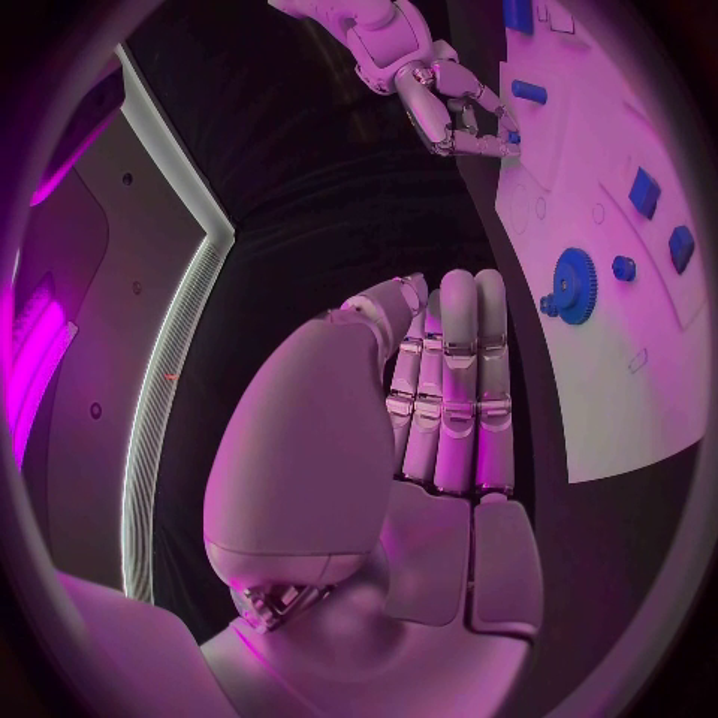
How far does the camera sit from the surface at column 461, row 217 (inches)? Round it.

26

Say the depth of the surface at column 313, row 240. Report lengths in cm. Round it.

92

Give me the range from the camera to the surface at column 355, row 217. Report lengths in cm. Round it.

86

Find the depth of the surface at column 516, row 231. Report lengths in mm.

225

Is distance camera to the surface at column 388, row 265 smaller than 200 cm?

yes

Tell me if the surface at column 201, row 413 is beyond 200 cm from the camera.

no

